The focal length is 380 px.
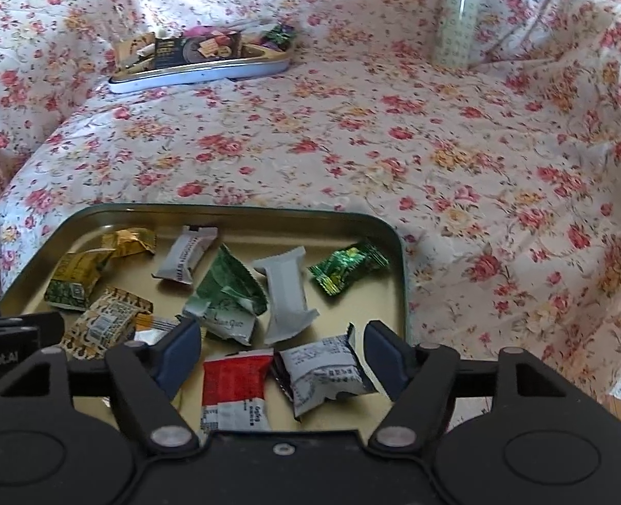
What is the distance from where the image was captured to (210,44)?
1.650 ft

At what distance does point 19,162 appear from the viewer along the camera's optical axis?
17.47 inches

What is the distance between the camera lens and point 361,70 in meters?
0.531

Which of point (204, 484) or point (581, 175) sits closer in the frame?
point (204, 484)

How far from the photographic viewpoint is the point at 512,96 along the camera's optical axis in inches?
18.79

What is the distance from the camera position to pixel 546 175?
1.127 ft

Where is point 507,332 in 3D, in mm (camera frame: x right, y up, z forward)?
(173, -71, 301)

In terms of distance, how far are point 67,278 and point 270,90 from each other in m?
0.363

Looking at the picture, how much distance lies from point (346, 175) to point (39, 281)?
0.991 feet

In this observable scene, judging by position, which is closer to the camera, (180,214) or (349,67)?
(180,214)

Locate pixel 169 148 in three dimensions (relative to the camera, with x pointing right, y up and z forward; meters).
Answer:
(-0.159, 0.117, 0.403)

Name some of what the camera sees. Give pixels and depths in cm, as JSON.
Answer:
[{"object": "gold snack tin", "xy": [399, 257], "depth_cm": 27.1}, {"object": "flowered sheet", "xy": [431, 152], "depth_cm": 37.4}, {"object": "red-and-white snack packet", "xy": [237, 385], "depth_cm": 22.0}, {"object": "grey printed packet", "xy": [324, 375], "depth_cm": 21.5}]

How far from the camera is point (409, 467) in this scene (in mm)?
51

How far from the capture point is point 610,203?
29.5cm

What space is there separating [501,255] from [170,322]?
25.9 centimetres

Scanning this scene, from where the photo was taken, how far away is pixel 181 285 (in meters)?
0.298

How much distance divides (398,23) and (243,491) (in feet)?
2.396
